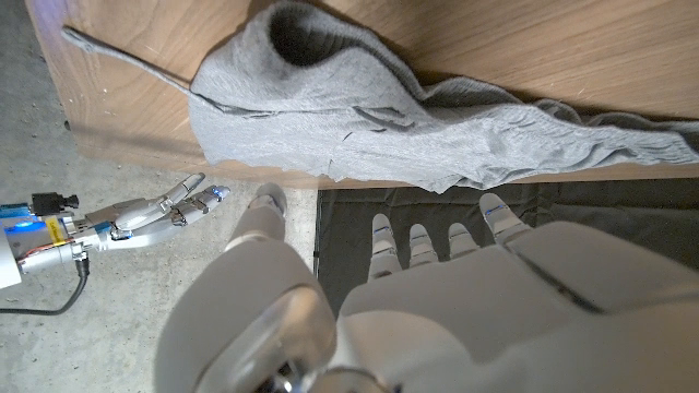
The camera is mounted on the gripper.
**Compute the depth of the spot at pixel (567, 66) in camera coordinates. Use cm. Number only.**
15.6

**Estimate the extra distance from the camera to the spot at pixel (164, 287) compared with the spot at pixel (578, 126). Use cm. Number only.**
61.1

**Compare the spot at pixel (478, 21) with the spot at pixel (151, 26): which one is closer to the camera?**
spot at pixel (478, 21)

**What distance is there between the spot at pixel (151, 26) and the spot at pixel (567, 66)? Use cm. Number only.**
26.3

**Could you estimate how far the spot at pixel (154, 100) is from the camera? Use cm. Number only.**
25.8

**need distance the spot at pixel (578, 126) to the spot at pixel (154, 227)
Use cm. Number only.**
52.0

